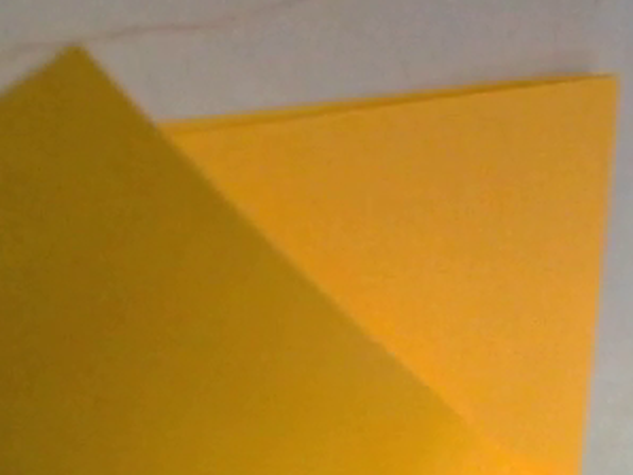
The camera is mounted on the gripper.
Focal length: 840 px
[request] What's the distance to pixel [304, 94] from the camera position, in millimeters?
[reply] 68 mm.
[request] From where this photo was taken, how far away is pixel [122, 427], in millimeters?
[reply] 62 mm.
[request] Estimate how far pixel [406, 338] lies from pixel [255, 370] in the physical scene. Report lengths in millimeters.
[reply] 19 mm.
[request] What's the camera's distance to pixel [255, 370], in millimeters?
[reply] 68 mm.
[request] Distance of pixel [406, 338] from the lens, in millimeters?
[reply] 81 mm.
[request] How much distance lies between pixel [266, 43] and pixel [304, 94], point to point, in millimeters?
[reply] 5 mm.
